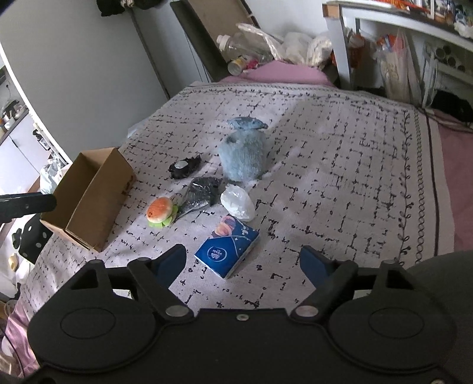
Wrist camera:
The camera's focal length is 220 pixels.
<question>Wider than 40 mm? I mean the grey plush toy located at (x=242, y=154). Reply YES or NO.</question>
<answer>YES</answer>
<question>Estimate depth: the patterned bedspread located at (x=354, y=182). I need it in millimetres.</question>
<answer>304 mm</answer>
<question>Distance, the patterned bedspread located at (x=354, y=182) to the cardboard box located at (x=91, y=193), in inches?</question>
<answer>17.8 in</answer>
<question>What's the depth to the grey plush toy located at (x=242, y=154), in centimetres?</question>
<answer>32.0 cm</answer>
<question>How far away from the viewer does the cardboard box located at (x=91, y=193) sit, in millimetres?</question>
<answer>340 mm</answer>
